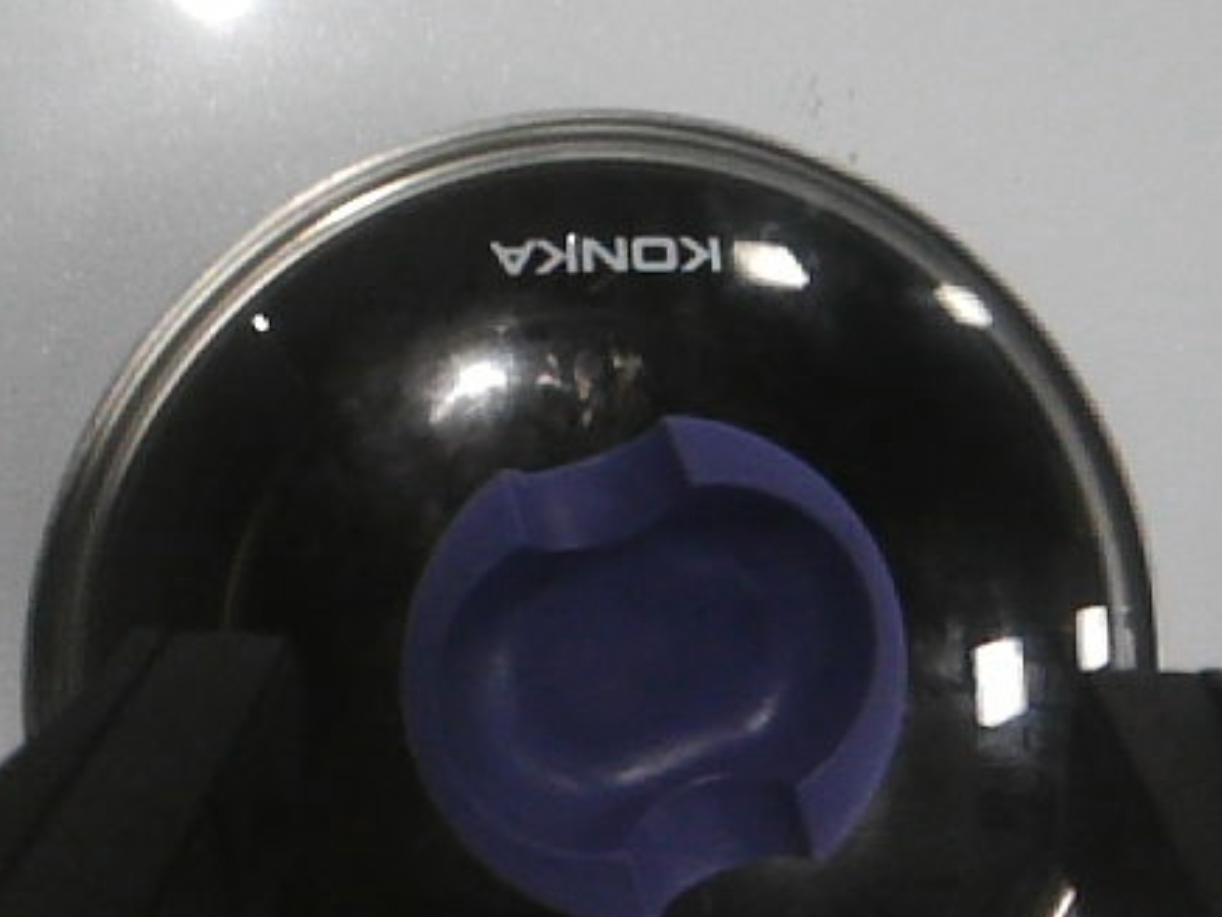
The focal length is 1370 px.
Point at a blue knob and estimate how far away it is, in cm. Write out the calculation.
Location: (654, 649)
Edge pixels: (419, 765), (886, 574)
Apparent size = sqrt((886 - 419)^2 + (765 - 574)^2) = 505 px
Physical size ≈ 6.0 cm
Depth = focal length * physical size / apparent size = 1370 * 6.0 / 505 = 16.3 cm
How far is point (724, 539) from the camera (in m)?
0.169
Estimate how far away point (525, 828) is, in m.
0.160
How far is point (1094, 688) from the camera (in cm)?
10.5
